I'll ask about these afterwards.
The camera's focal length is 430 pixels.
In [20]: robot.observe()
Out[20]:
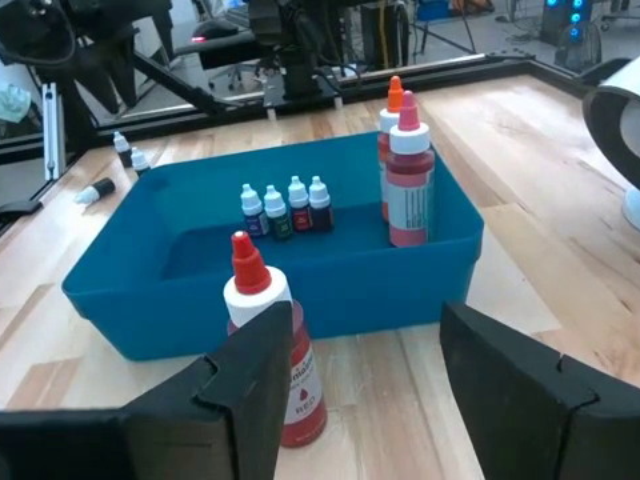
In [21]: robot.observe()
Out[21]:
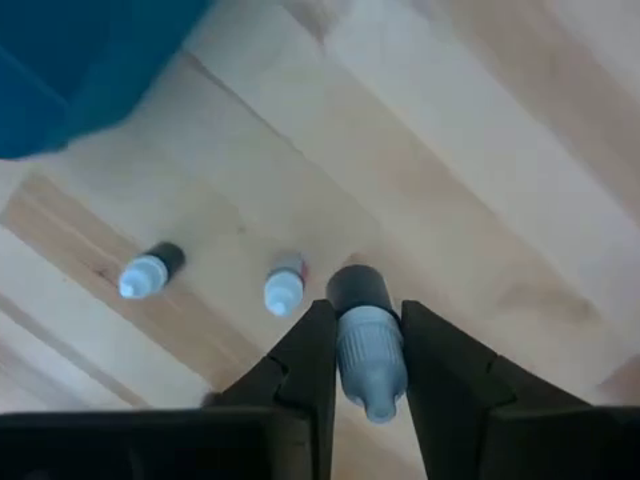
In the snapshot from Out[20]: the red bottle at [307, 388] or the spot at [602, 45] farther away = spot at [602, 45]
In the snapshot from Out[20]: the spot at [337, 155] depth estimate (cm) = 38.9
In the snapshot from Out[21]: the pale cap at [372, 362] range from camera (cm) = 8.9
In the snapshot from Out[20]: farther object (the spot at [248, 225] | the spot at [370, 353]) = spot at [248, 225]
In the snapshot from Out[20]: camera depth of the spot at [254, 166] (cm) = 39.1
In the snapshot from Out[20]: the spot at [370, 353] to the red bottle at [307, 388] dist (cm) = 7.3
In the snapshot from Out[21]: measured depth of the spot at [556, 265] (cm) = 22.9
